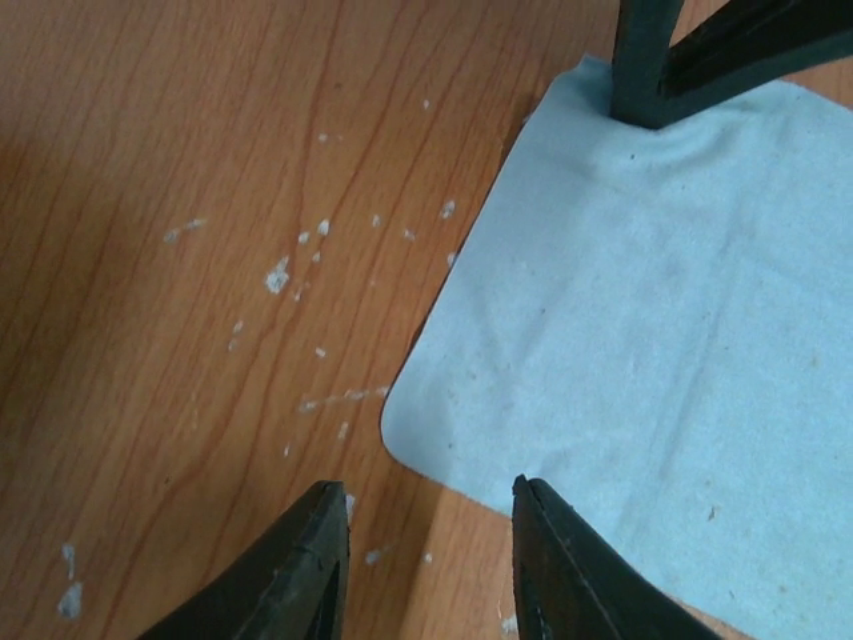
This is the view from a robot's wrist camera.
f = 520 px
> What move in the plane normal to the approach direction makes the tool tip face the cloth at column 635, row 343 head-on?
0.052m right and 0.012m up
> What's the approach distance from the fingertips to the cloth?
0.045m
